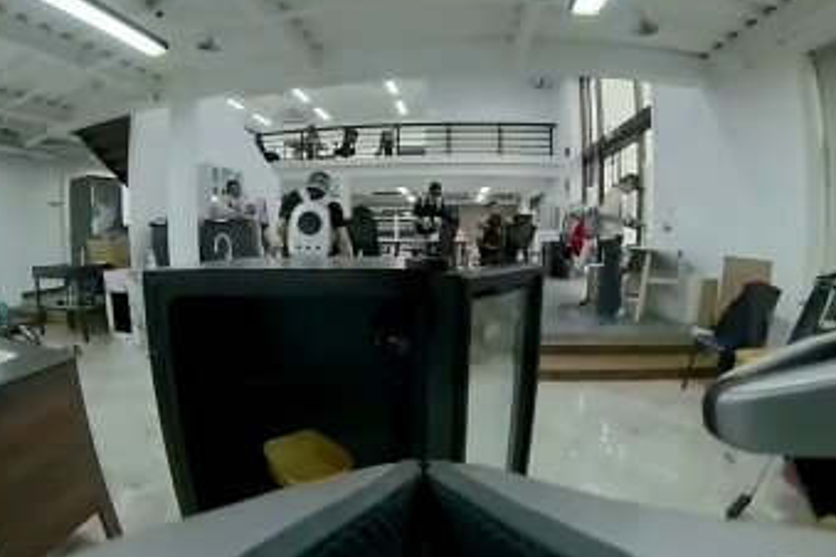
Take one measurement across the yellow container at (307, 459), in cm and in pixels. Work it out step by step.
Actual size ≈ 12.8 cm
Edge pixels: (270, 467), (339, 446)
Size in pixels = √((339 - 270)² + (467 - 446)²) = 72 px
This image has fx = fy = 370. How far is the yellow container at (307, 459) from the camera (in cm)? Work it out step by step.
Distance = focal length × actual size / size in pixels = 370 × 12.8 / 72 = 65.8 cm
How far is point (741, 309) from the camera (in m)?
2.115
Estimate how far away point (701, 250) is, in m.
3.142
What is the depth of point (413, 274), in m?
0.430
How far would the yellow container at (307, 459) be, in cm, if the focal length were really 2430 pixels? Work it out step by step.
Distance = focal length × actual size / size in pixels = 2430 × 12.8 / 72 = 432.0 cm
